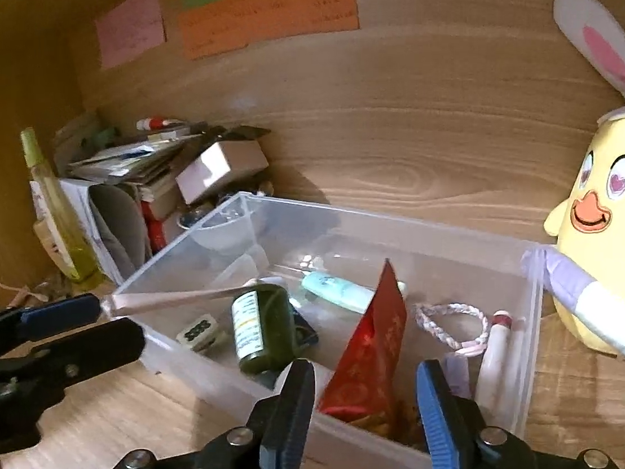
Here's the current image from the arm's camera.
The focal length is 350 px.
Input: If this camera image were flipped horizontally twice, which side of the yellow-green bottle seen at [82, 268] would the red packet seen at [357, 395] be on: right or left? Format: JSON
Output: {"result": "right"}
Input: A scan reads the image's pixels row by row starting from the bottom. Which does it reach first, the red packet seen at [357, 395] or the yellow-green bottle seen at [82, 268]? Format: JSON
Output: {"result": "the red packet"}
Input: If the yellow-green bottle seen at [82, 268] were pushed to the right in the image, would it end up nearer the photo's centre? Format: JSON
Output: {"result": "yes"}
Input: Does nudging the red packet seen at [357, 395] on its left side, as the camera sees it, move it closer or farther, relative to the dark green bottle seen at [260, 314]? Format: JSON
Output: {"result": "farther"}
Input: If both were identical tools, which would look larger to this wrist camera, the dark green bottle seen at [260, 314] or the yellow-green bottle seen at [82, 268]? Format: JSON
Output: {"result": "the dark green bottle"}
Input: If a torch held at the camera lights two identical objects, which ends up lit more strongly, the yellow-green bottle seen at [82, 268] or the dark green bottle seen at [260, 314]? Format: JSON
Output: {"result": "the dark green bottle"}
